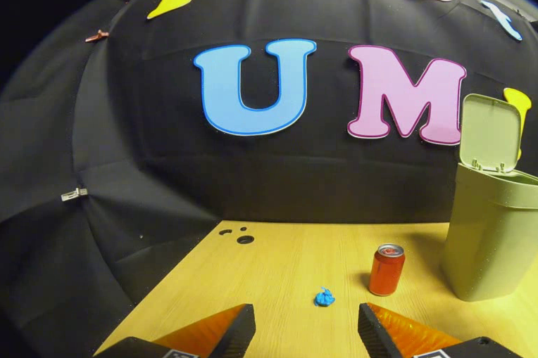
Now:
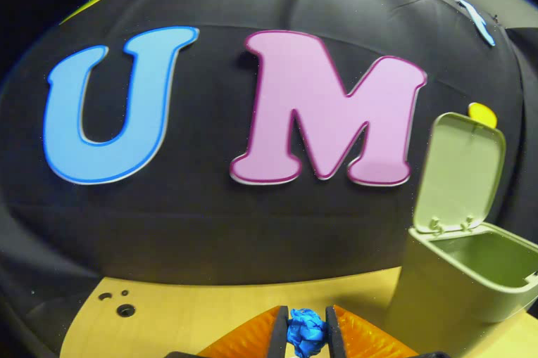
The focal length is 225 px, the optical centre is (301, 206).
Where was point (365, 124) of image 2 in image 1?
[428, 103]
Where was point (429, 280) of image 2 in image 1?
[465, 189]
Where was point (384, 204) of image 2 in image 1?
[444, 158]
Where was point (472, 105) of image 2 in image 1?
[506, 90]
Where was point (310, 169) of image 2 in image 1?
[396, 130]
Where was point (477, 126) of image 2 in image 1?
[494, 102]
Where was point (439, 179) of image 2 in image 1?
[470, 134]
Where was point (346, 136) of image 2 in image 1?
[416, 110]
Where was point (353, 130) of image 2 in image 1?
[421, 107]
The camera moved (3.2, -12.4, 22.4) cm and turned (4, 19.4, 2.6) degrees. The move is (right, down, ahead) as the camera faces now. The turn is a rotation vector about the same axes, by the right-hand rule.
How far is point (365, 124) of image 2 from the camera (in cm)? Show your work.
Same point in image 1: (428, 103)
Lens distortion: too large to triangulate
Depth by eye ~ 36.9 cm
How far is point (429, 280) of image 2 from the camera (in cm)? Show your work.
Same point in image 1: (465, 189)
Lens distortion: too large to triangulate
Depth by eye ~ 22.9 cm
